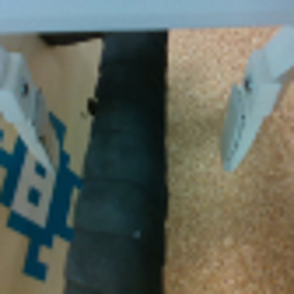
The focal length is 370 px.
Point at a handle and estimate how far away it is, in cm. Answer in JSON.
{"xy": [124, 166], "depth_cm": 12.5}
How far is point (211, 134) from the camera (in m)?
0.313
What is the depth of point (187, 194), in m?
0.292
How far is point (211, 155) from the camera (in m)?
0.302
